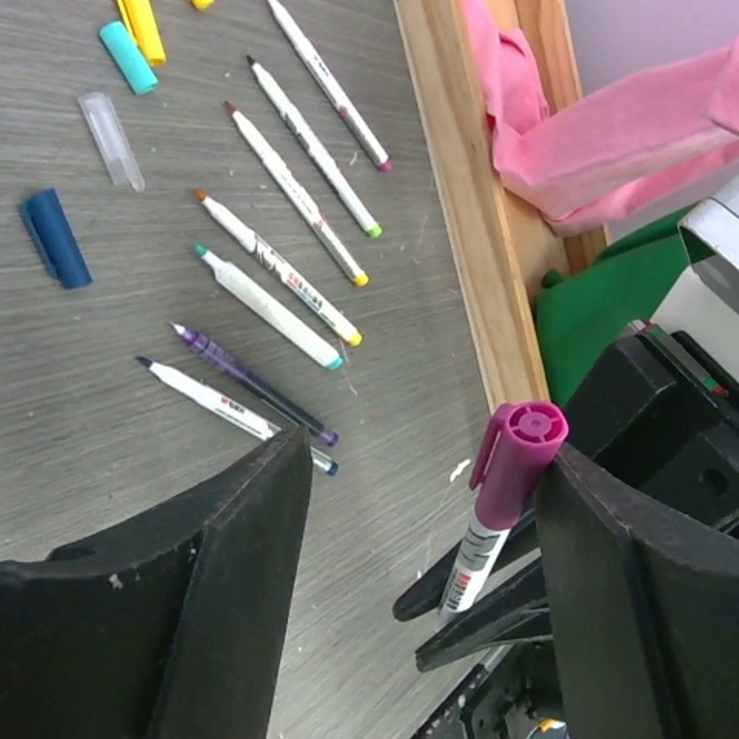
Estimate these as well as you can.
- Let's figure out how wide the blue cap near <43, 214> is.
- It measures about 1.6 centimeters.
- Which is farther from the spot the photo was taken from, the pen near <228, 273> or the magenta cap near <525, 434>?
- The pen.
- The blue cap near <43, 214> length?
- Around 4.1 centimeters long.
